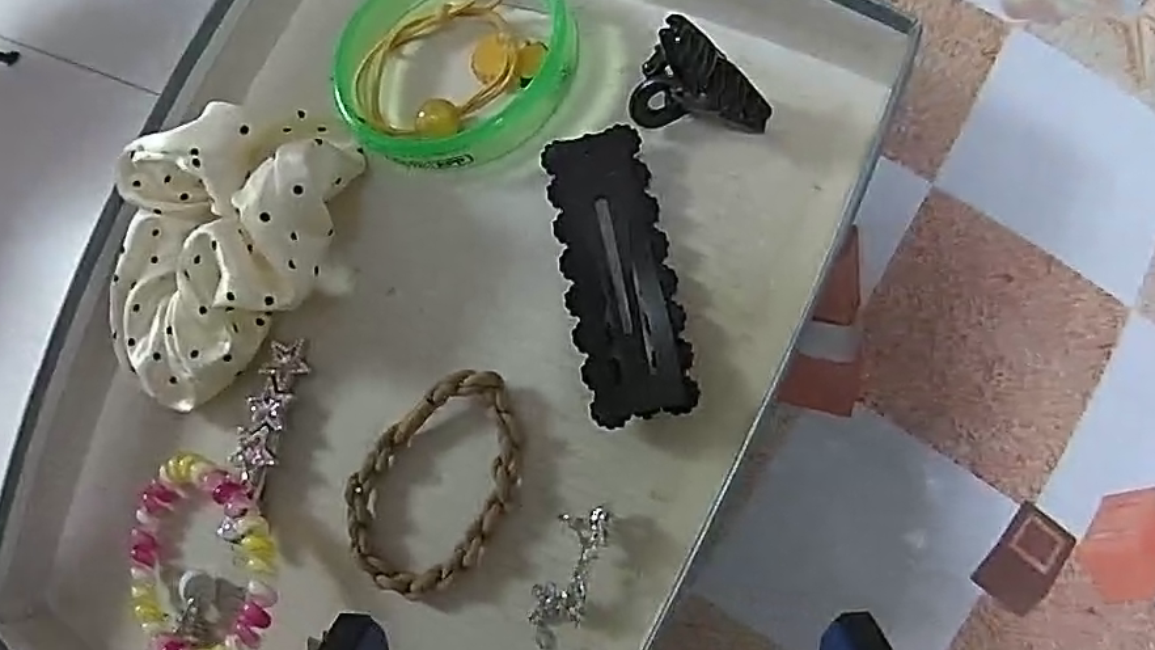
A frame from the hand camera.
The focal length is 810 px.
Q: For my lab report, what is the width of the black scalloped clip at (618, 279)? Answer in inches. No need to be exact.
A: 1 in.
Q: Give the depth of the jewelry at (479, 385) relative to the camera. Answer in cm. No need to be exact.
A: 21 cm.
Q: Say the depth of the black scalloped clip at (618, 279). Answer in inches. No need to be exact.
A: 8 in.
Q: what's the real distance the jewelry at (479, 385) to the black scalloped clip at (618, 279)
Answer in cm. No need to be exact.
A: 5 cm.
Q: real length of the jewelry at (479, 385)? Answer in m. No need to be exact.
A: 0.07 m.
